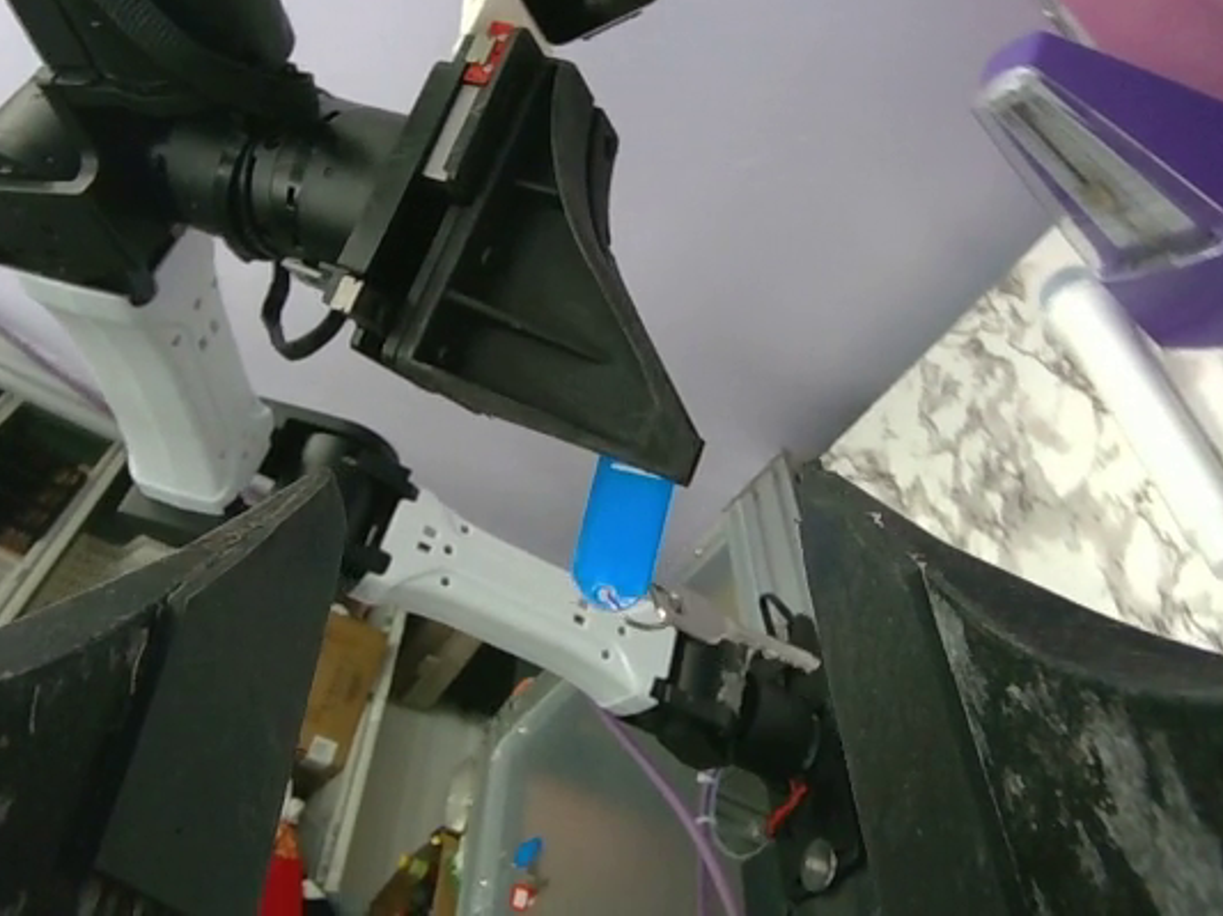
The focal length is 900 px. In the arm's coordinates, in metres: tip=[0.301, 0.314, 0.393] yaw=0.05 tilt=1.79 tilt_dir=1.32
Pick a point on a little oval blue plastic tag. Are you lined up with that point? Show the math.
Little oval blue plastic tag: at (618, 547)
Spot straight below the gripper: right of the picture
Gap right in the picture ≈ -0.047 m
Gap up in the picture ≈ 0.061 m
Picture right, in the arm's axes = (cos(yaw), sin(yaw)) = (cos(0.05), sin(0.05)) = (0.999, 0.050)
Picture up, in the arm's axes = (-sin(yaw), cos(yaw)) = (-0.050, 0.999)
Move = gap right × picture right + gap up × picture up = -0.047 × (0.999, 0.050) + 0.061 × (-0.050, 0.999) = (-0.050, 0.059) m
Target = tip + move = (0.301, 0.314) + (-0.050, 0.059) = (0.251, 0.373) m
Distance to move = √((-0.050)² + 0.059²) = 0.077 m
Lined up (within 0.02 m)? 0.077 ≥ 0.02, so no
